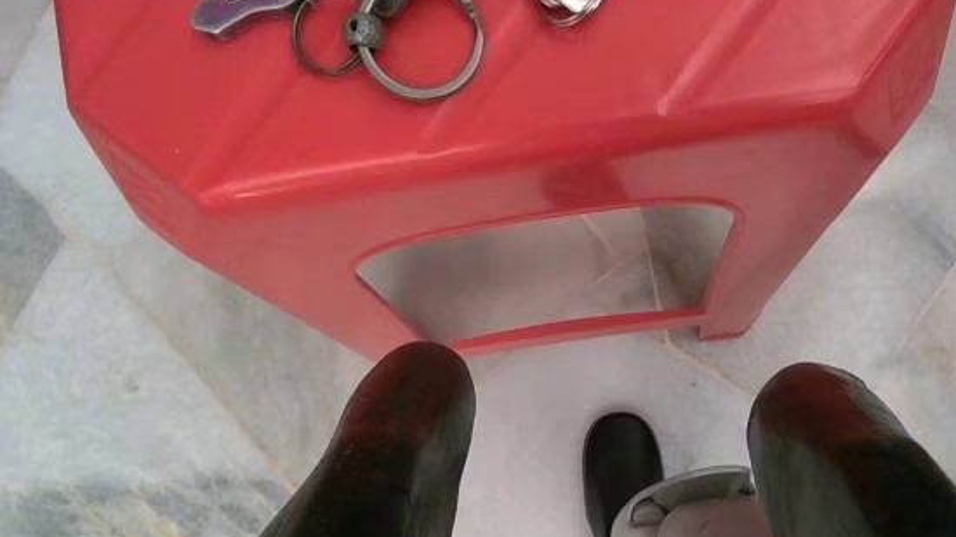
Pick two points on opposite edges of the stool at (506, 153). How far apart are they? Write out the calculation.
Actual size ~ 26.1 cm
Edge pixels: (98, 153), (885, 153)
Size in the image = 885 - 98 = 787 px
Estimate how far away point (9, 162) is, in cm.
67.3
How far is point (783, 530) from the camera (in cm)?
9.7
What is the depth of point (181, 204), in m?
0.218
